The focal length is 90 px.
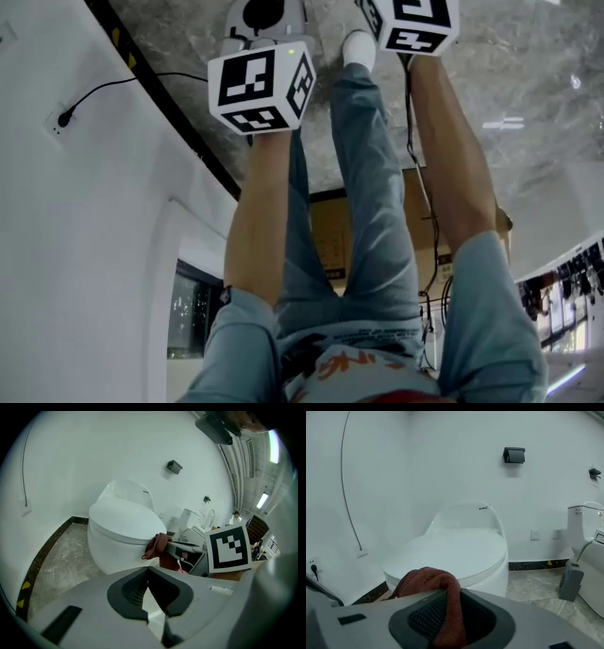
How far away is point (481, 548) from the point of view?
205 millimetres

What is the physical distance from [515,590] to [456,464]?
3.918ft

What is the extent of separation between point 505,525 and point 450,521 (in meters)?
0.52

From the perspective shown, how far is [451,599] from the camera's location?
87 mm

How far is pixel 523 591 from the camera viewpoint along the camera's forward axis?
504mm

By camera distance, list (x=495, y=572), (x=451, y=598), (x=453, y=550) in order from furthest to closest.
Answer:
(x=453, y=550), (x=495, y=572), (x=451, y=598)

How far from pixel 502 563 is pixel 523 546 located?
798 millimetres

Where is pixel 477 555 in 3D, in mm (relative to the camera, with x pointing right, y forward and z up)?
(44, 175, -50)

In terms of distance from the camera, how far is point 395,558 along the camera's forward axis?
197mm

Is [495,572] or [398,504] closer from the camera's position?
[495,572]

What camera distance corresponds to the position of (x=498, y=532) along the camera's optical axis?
419 mm

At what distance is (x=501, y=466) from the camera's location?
29.09 inches

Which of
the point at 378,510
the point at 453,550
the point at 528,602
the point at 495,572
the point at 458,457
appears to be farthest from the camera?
the point at 458,457

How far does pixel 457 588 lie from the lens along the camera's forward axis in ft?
0.30

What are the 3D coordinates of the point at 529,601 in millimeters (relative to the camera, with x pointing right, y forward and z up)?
(483, 402, -439)

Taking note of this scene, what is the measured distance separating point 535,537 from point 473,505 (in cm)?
67.7

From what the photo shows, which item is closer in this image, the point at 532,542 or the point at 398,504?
the point at 532,542

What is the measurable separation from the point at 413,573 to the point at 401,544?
0.92 m

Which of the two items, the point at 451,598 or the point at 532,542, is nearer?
the point at 451,598

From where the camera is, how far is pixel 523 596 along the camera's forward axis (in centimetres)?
45.8

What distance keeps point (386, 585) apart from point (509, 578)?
3.491ft

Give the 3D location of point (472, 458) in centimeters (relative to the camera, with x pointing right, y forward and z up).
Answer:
(16.1, 79.7, 68.6)

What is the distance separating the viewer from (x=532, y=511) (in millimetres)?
705
